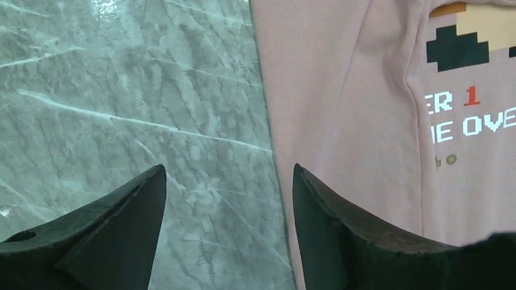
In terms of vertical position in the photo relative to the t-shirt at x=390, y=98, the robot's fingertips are further down.
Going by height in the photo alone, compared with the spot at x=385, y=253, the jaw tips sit higher.
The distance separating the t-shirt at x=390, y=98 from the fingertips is 135 mm.
